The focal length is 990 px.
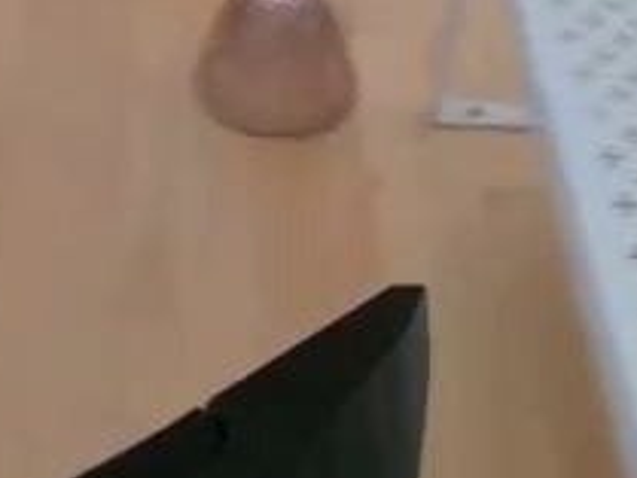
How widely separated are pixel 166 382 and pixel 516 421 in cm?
11.9

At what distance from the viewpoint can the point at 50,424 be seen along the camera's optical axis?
1.127ft

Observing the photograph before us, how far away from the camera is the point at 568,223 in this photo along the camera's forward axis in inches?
9.23

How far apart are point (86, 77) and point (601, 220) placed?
0.28 metres

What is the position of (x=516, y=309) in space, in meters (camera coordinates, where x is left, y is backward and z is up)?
(-0.077, -0.376, -0.027)

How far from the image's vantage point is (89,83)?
0.44 metres

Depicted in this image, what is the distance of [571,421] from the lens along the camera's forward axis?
0.35 m

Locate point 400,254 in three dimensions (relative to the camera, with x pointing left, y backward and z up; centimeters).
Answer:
(-3.4, -39.2, -0.6)

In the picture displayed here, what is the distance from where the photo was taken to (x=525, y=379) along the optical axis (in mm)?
357

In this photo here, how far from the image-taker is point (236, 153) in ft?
1.38

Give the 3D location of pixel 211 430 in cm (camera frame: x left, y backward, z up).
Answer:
(0.7, -7.5, -1.4)

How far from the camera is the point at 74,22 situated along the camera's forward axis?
466mm

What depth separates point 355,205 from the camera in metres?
0.41

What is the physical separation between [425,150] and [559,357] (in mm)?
113

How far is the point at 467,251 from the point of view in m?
0.39
